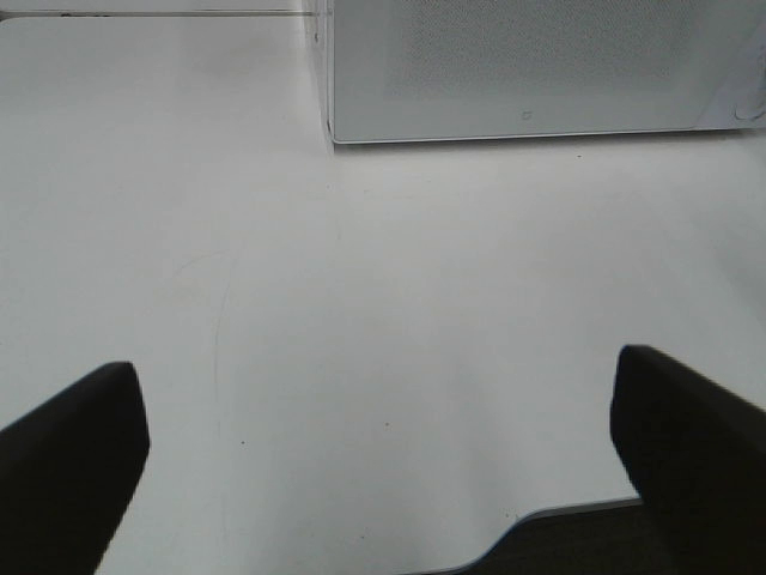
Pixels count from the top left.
**My camera shows the microwave @ (411, 71); should I move up or down in this frame to point straight at it? Reply in plain English.**
Move the hand up.

**Need to know: does aligning with the microwave @ (411, 71) require a leftward move of the jaws? Answer yes or no.**
No

**how far forward must the claw go to be level with the microwave @ (411, 71)
A rough figure will do. Reply in plain English.**
That'd be 38 centimeters.

